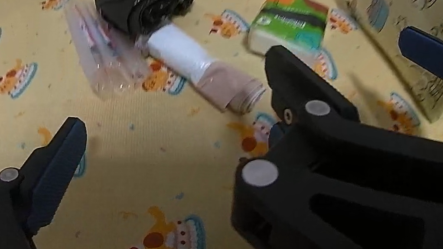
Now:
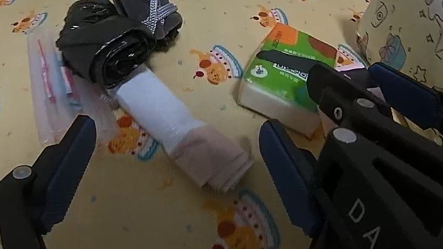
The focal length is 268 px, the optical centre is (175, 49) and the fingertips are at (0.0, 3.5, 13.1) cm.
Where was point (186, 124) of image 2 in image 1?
[208, 60]
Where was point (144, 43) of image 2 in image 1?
out of view
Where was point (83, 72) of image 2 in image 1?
[121, 23]
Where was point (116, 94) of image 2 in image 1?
[148, 42]
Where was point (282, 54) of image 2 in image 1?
[282, 10]
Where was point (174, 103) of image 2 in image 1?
[196, 46]
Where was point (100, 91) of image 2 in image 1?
[135, 38]
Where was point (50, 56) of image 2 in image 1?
[87, 18]
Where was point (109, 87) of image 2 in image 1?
[143, 34]
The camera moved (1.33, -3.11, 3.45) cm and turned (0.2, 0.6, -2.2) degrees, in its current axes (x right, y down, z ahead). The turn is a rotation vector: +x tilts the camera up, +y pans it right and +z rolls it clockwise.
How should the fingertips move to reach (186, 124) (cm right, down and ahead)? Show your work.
In image 1: (208, 60)
Lens distortion: small
With the camera's turn undone = (208, 60) rotated by (-0.2, -0.6, 2.2) degrees = (205, 62)
Parallax in y = 62 − 124 = -62 px
Pixels from centre = 62 − 49 = 13 px
Depth = (focal length × move down − pixels from centre × move ahead) / parallax = (268 × (-3.11) − 13 × 3.45) / (-62) = (-833.48 − 44.85) / (-62) = -878.33 / (-62) = 14.2 cm
Right of the camera = (x − centre x) × depth / focal length = (186 − 175) × 14.2 / 268 = 0.6 cm
Down from the camera = (y − centre y) × depth / focal length = (124 − 49) × 14.2 / 268 = 4.0 cm
From the fingertips = (right, down, depth) − fingertips = (0.6, 4.0, 14.2) − (0.0, 3.5, 13.1) = (0.6, 0.5, 1.1) cm
If I closed now, would that point be between the fingertips? maybe
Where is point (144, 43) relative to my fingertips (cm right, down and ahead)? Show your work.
In image 1: out of view, so can't triangulate
Depth ≈ 14.7 cm
Right of the camera = (x − centre x) × depth / focal length = (144 − 175) × 14.7 / 268 = -1.7 cm
Down from the camera = (y − centre y) × depth / focal length = (43 − 49) × 14.7 / 268 = -0.3 cm
From the fingertips = (right, down, depth) − fingertips = (-1.7, -0.3, 14.7) − (0.0, 3.5, 13.1) = (-1.7, -3.8, 1.6) cm
If I closed now, would that point be between the fingertips? no
